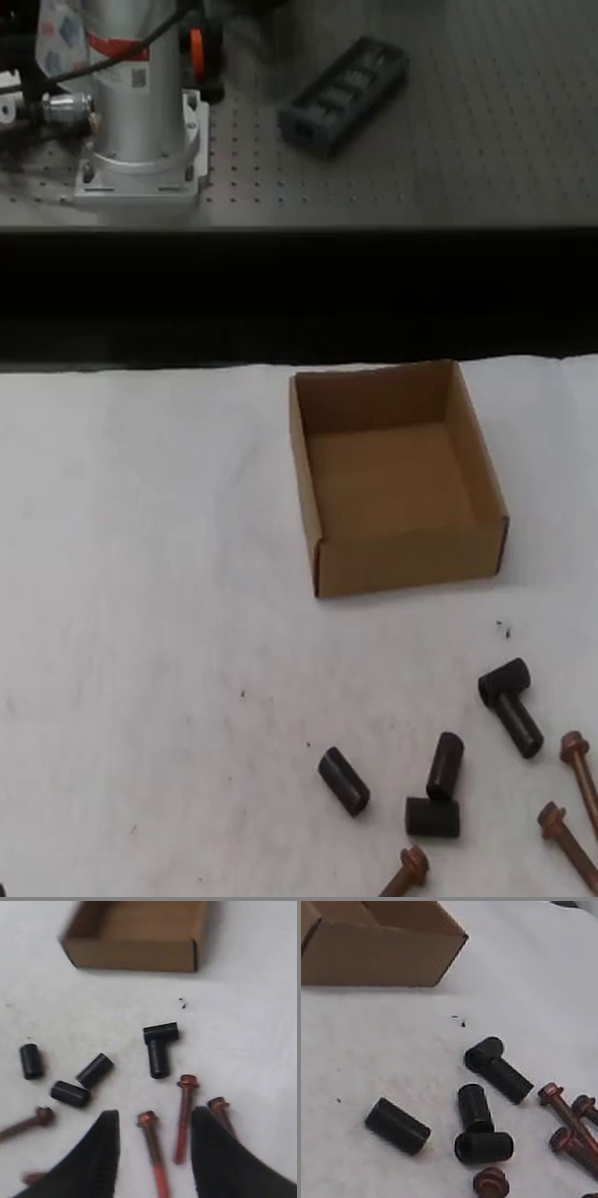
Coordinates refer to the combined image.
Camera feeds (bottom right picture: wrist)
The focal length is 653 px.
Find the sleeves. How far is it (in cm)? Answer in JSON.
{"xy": [397, 1125], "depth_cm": 34.5}
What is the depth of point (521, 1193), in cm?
38.1
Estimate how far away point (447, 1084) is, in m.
0.427
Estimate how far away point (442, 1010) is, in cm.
50.5
